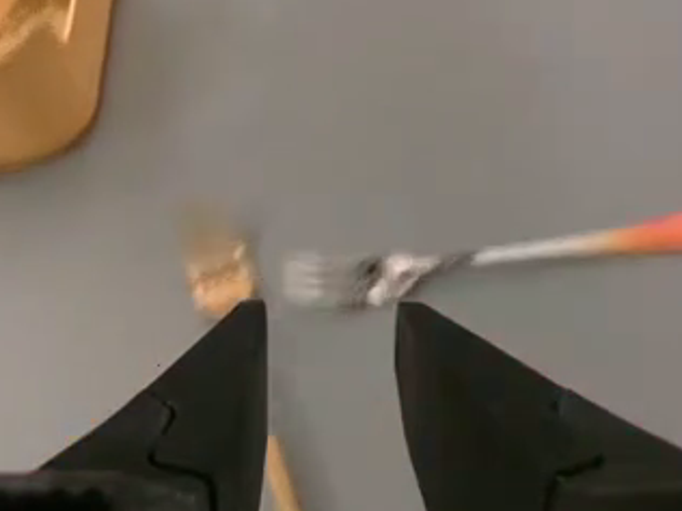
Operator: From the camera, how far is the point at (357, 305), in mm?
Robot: 278mm.
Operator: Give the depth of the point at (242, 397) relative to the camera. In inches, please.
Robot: 2.9in.
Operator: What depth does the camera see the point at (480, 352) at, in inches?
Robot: 3.5in.
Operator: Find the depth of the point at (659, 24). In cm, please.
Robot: 31.7cm.
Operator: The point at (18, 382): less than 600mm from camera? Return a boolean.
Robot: True
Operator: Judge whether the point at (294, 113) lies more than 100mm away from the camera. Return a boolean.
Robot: True
